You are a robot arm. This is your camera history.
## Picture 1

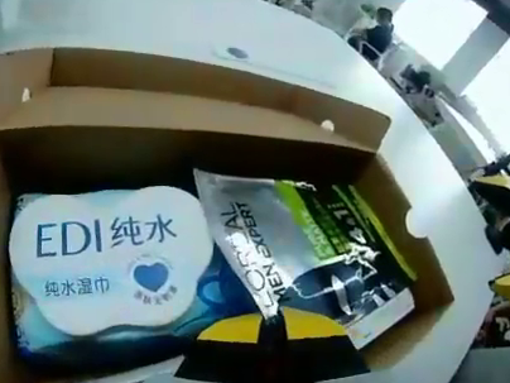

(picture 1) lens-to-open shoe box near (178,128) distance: 13.9 cm
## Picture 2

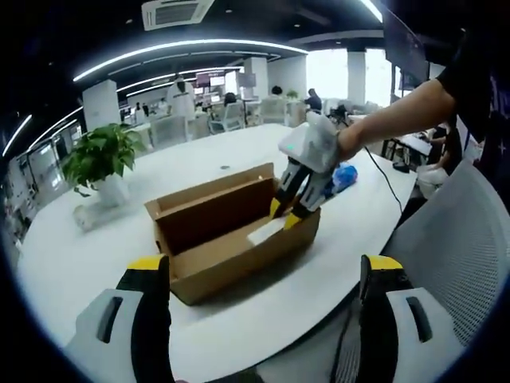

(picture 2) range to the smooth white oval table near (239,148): 86.4 cm
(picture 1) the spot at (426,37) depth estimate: 364.7 cm
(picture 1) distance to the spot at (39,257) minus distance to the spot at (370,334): -4.8 cm
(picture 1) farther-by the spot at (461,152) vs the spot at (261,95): 145.5 cm
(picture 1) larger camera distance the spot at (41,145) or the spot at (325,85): the spot at (325,85)
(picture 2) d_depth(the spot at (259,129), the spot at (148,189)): 65.6 cm
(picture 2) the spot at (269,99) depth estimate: 270.1 cm
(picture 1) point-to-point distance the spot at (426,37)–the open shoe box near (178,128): 555.7 cm
